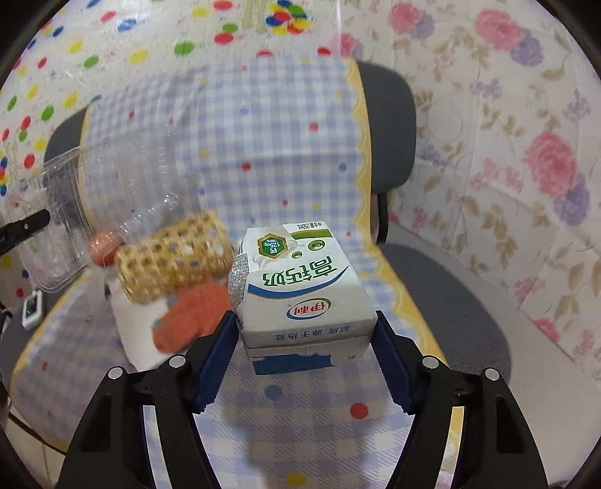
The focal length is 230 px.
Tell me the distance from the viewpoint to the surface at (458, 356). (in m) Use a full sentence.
The distance between the lens and the surface at (458, 356) is 0.184 metres.
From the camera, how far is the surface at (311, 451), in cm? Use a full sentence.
From the viewpoint of this photo, the surface at (311, 451) is 12.7 centimetres away.
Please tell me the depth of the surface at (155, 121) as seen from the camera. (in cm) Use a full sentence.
The camera sees the surface at (155, 121) at a depth of 28.1 centimetres.
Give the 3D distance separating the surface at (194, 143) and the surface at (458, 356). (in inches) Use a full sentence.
The vector from the surface at (194, 143) to the surface at (458, 356) has a length of 18.4 inches.
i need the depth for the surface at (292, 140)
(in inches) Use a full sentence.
The distance between the lens and the surface at (292, 140) is 13.5 inches.
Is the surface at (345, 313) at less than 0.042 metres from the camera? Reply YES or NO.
NO
